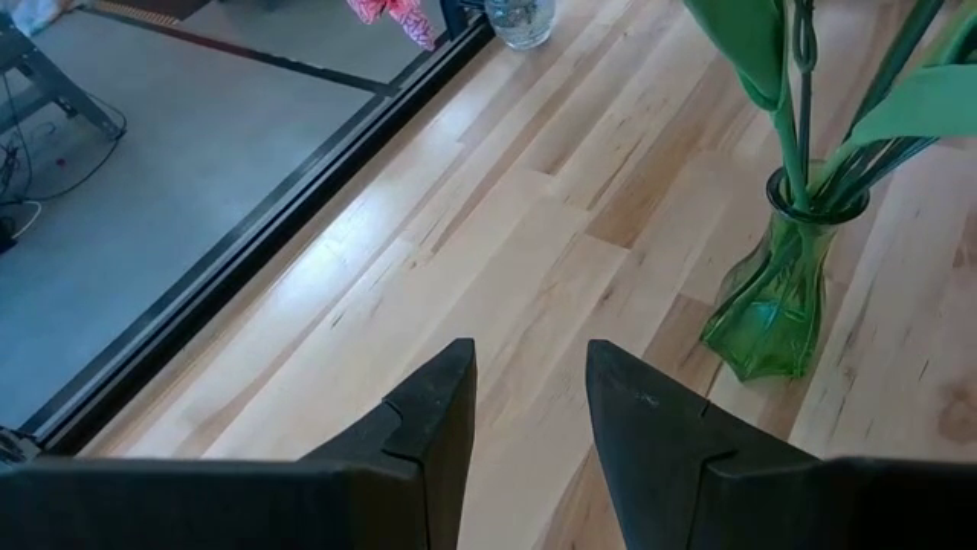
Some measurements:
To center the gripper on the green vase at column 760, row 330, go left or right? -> right
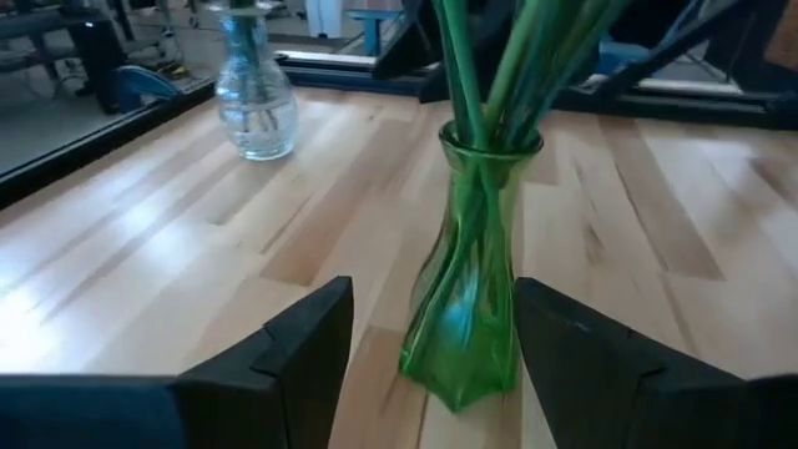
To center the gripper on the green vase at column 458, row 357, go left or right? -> right
